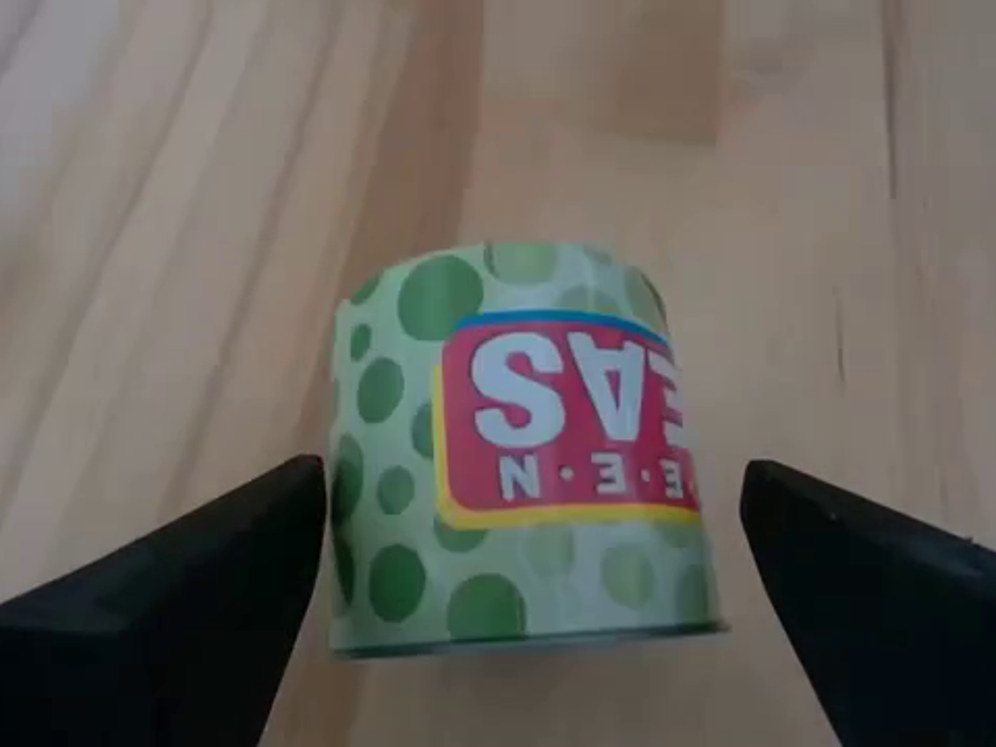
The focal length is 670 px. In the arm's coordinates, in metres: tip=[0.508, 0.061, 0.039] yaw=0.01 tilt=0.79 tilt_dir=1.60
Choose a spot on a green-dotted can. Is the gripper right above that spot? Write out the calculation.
Green-dotted can: at (526, 457)
Where the gripper would land: (549, 497)
Offset right in the picture ~ -0.005 m
Offset up in the picture ~ -0.001 m
Picture right, in the arm's axes = (cos(yaw), sin(yaw)) = (cos(0.01), sin(0.01)) = (1.000, 0.010)
Picture up, in the arm's axes = (-sin(yaw), cos(yaw)) = (-0.010, 1.000)
Move = offset right * picture right + offset up * picture up = -0.005 * (1.000, 0.010) + (-0.001) * (-0.010, 1.000) = (-0.005, -0.001) m
Goal = tip + move = (0.508, 0.061) + (-0.005, -0.001) = (0.503, 0.060) m
Distance to move = sqrt((-0.005)**2 + (-0.001)**2) = 0.005 m
Lined up (within 0.02 m)? 0.005 < 0.02, so yes
